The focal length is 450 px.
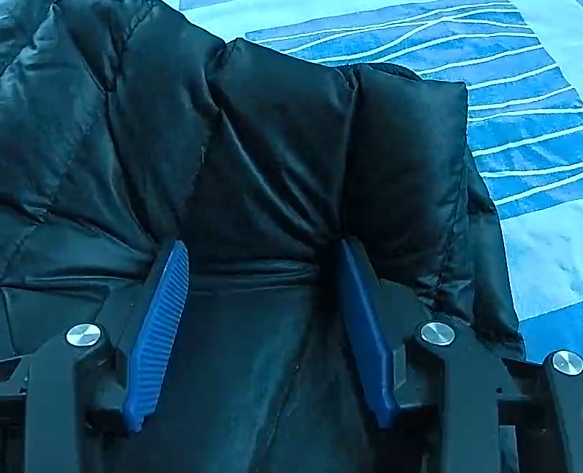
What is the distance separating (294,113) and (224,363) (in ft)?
0.22

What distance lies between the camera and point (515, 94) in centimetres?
17.9

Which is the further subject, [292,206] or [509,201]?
[509,201]

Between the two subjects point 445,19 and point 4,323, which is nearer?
point 4,323

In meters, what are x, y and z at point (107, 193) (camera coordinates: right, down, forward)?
(-0.050, -0.010, 0.114)

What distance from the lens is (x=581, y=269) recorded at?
138 millimetres

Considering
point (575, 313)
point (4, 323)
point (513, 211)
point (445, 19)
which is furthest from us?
point (445, 19)

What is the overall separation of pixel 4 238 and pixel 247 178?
0.240 feet

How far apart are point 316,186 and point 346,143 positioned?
1.3 centimetres

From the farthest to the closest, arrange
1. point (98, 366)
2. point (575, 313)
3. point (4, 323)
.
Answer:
point (575, 313) → point (4, 323) → point (98, 366)

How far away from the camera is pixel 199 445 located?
98 millimetres

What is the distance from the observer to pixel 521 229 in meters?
0.15

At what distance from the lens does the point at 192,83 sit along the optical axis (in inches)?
4.41

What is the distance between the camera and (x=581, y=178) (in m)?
0.15

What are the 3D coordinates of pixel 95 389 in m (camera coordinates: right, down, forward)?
(-0.033, 0.028, 0.068)

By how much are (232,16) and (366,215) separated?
0.609 feet

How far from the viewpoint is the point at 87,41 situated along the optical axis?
0.376 feet

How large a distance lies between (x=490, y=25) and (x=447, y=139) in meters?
0.15

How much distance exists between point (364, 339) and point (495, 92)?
0.15 m

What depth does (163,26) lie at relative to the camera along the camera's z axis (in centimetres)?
11.5

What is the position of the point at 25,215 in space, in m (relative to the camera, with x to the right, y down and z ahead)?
(-0.075, -0.003, 0.111)

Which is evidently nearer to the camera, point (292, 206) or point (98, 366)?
point (98, 366)

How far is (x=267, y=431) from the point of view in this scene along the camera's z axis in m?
0.10
